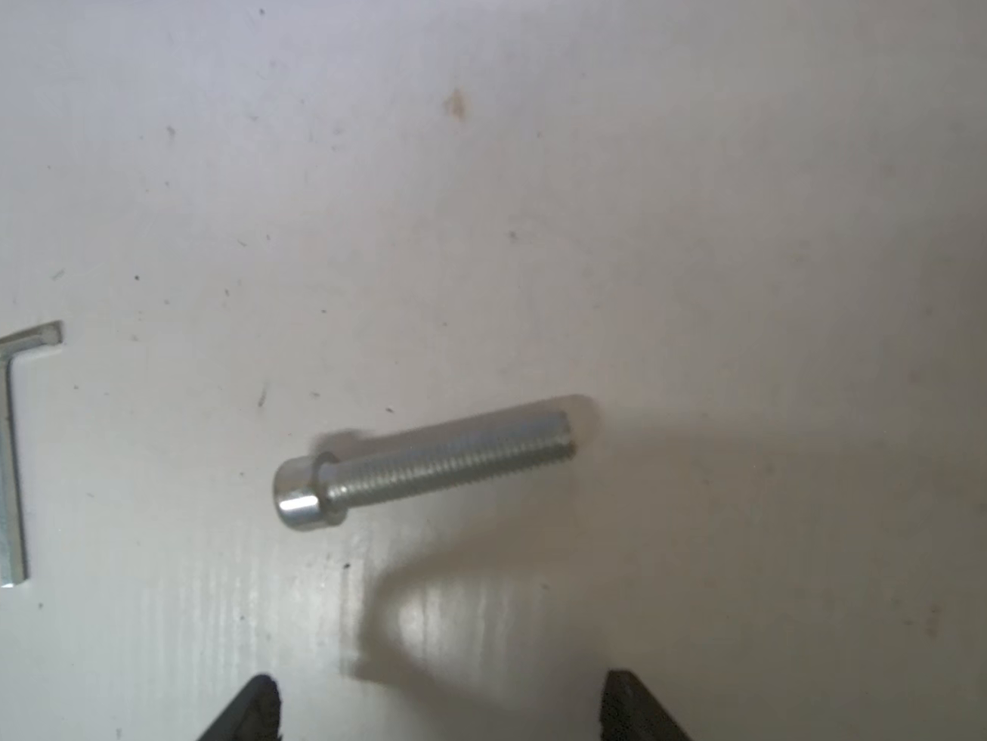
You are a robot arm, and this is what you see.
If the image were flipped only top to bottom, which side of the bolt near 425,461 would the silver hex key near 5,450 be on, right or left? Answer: Left.
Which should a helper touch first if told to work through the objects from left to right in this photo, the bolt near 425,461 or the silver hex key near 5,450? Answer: The silver hex key.
